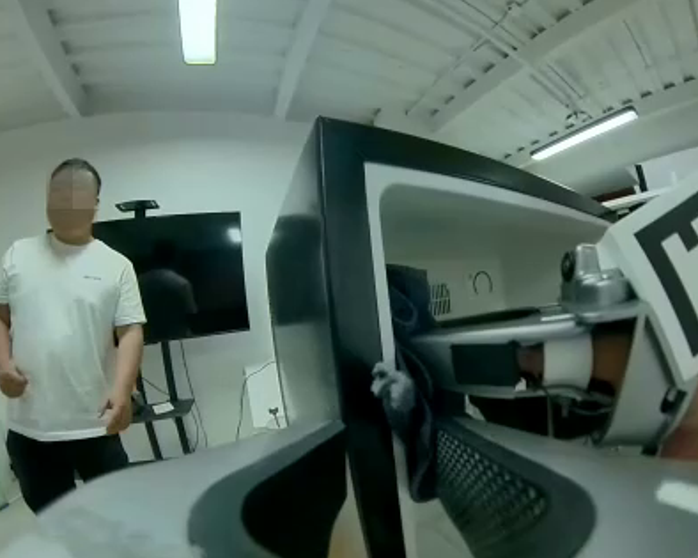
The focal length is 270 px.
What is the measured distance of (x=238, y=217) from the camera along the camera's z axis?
1579 mm

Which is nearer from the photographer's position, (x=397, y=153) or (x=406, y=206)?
(x=397, y=153)

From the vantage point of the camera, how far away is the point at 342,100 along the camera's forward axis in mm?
2217

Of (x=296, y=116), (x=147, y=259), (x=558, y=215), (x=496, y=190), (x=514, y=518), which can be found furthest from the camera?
(x=296, y=116)

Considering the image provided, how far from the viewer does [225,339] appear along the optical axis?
6.019 ft

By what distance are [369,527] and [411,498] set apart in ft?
0.106

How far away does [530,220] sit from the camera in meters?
0.201

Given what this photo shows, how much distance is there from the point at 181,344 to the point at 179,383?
273 mm

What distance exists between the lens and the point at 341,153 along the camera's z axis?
0.114 meters

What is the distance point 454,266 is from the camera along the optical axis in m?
0.400

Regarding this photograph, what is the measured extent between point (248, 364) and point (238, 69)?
219.4 cm

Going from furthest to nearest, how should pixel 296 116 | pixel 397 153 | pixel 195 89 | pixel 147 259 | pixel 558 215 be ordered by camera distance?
pixel 296 116 > pixel 195 89 > pixel 147 259 > pixel 558 215 > pixel 397 153

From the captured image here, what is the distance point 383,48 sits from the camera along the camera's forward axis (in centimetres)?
163.0

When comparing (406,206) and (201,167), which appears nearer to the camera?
(406,206)

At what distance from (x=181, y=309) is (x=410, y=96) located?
2.504 metres

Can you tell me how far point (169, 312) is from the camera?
4.614ft

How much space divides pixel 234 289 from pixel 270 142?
4.511 feet

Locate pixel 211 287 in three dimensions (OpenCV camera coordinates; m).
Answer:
(-0.795, 0.048, 1.494)

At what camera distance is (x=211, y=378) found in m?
1.760

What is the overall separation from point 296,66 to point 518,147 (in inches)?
111.79

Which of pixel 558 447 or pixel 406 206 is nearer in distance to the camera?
pixel 558 447

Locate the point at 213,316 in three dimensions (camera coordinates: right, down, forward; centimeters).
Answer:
(-78.3, 20.9, 148.3)

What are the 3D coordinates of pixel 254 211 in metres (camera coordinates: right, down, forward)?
(-0.749, -0.526, 2.056)
